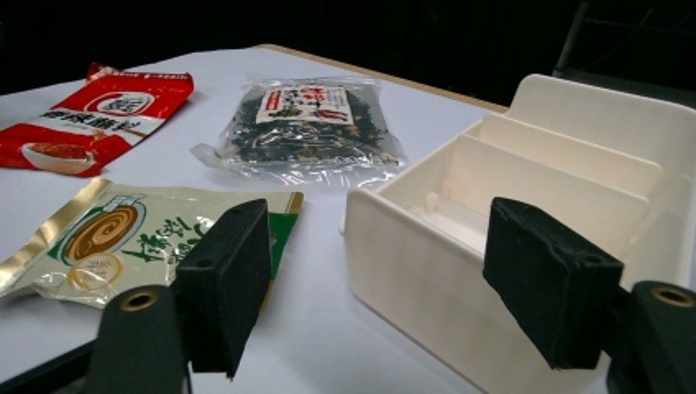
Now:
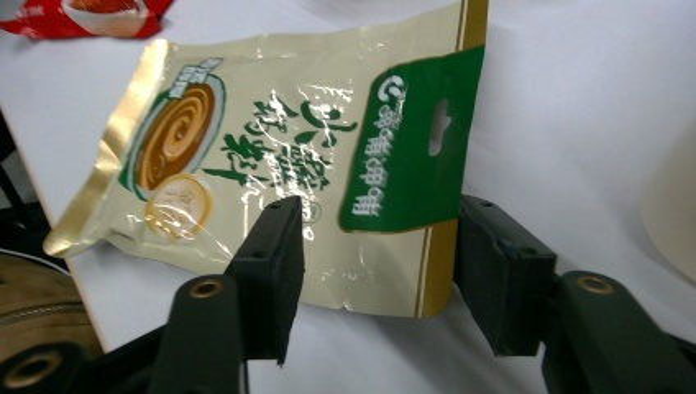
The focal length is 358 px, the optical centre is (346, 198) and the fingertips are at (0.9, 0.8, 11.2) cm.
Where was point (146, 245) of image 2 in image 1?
[58, 296]
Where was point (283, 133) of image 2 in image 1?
[180, 237]
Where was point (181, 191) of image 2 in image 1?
[101, 261]
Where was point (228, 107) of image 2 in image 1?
[147, 220]
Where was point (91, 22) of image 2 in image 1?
[41, 160]
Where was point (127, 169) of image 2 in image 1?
[57, 247]
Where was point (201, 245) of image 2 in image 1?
[107, 294]
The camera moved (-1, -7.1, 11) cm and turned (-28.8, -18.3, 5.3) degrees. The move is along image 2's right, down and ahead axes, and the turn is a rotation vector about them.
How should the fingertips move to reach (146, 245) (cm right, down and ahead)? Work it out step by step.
Same point in image 1: (58, 296)
Lens distortion: small
Corrected for the turn = (58, 296) rotated by (28.8, 18.3, -5.3) degrees = (217, 127)
Disparity in y = 127 − 245 = -118 px
Pixels from centre = 127 − 198 = -71 px
Depth = (focal length × move down − pixels from centre × move ahead) ÷ disparity = (358 × (-7.1) − (-71) × 11) ÷ (-118) = (-2541.8 − (-781)) ÷ (-118) = -1760.8 ÷ (-118) = 14.9 cm
Right of the camera = (x − centre x) × depth ÷ focal length = (146 − 346) × 14.9 ÷ 358 = -8.3 cm
Down from the camera = (y − centre y) × depth ÷ focal length = (245 − 198) × 14.9 ÷ 358 = 2.0 cm
From the fingertips = (right, down, depth) − fingertips = (-8.3, 2.0, 14.9) − (0.9, 0.8, 11.2) = (-9.2, 1.2, 3.7) cm
Is that point where the fingertips would close? no
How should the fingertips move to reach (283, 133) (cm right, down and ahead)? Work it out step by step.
Same point in image 1: (180, 237)
Lens distortion: small
Corrected for the turn = (180, 237) rotated by (28.8, 18.3, -5.3) degrees = (296, 63)
Disparity in y = 63 − 133 = -70 px
Pixels from centre = 63 − 198 = -135 px
Depth = (focal length × move down − pixels from centre × move ahead) ÷ disparity = (358 × (-7.1) − (-135) × 11) ÷ (-70) = (-2541.8 − (-1485)) ÷ (-70) = -1056.8 ÷ (-70) = 15.1 cm
Right of the camera = (x − centre x) × depth ÷ focal length = (283 − 346) × 15.1 ÷ 358 = -2.7 cm
Down from the camera = (y − centre y) × depth ÷ focal length = (133 − 198) × 15.1 ÷ 358 = -2.7 cm
From the fingertips = (right, down, depth) − fingertips = (-2.7, -2.7, 15.1) − (0.9, 0.8, 11.2) = (-3.6, -3.5, 3.9) cm
Is that point where the fingertips would close? no
